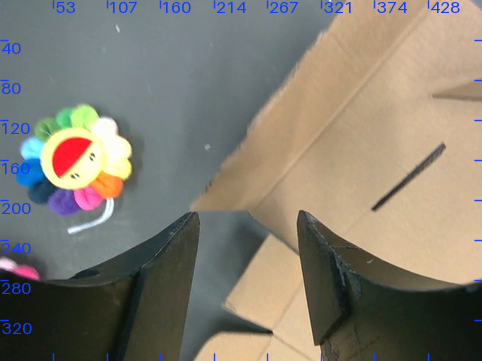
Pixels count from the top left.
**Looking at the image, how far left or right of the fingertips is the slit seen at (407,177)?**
Right 4.1 in.

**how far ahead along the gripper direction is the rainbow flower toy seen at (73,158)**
1.8 in.

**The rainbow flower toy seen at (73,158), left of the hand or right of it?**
Left.

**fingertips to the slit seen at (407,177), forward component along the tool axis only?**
1.8 in.

